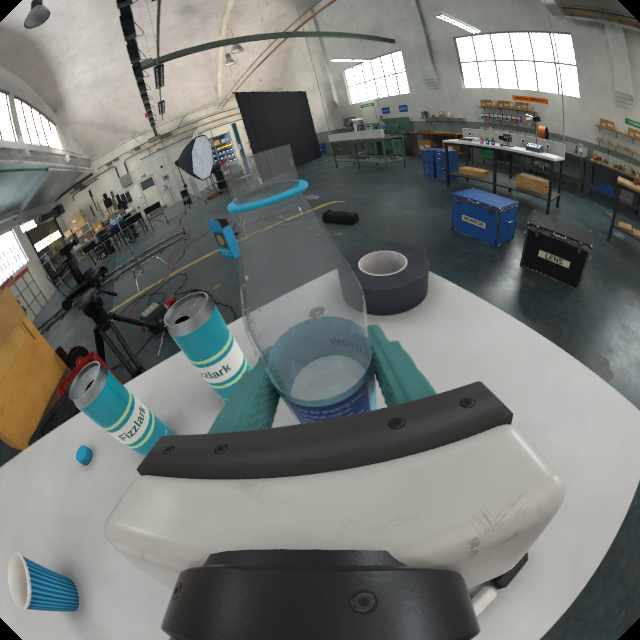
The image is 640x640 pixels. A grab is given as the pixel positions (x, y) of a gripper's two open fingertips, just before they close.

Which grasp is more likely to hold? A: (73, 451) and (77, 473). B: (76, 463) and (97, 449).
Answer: B

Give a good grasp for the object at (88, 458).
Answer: [[80, 469], [92, 443]]

